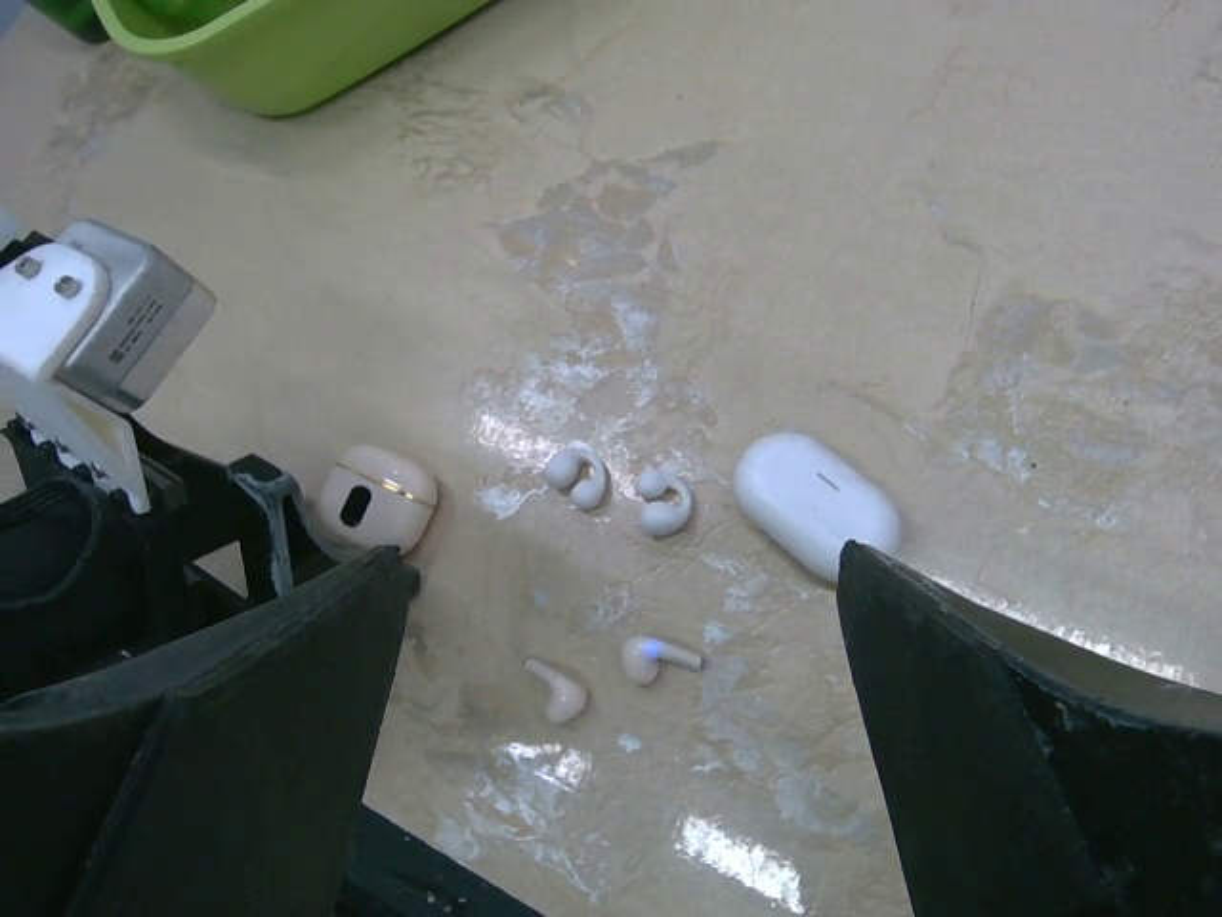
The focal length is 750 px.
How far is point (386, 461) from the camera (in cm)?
33.5
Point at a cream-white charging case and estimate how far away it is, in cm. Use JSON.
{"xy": [799, 491], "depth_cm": 27.7}
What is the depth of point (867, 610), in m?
0.129
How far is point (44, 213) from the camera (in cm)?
48.5
